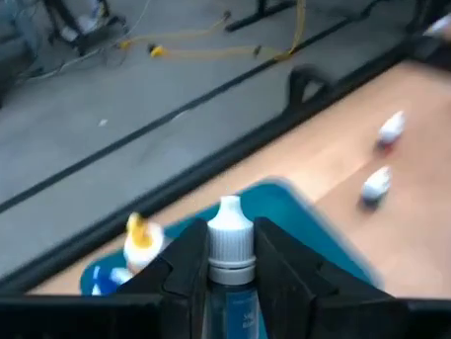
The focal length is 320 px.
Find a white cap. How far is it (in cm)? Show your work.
Pixel: (231, 251)
Endpoints: (230, 196), (232, 285)
Span in pixels = √((232 - 230)² + (285 - 196)²) = 89 px
Actual span ≈ 2.8 cm
Distance from the camera = focal length · actual span / span in pixels = 320 · 2.8 / 89 = 10.1 cm
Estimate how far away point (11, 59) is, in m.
2.681
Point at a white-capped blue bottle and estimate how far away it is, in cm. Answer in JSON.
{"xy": [231, 319], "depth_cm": 9.6}
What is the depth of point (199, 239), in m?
0.090
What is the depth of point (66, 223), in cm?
145.5
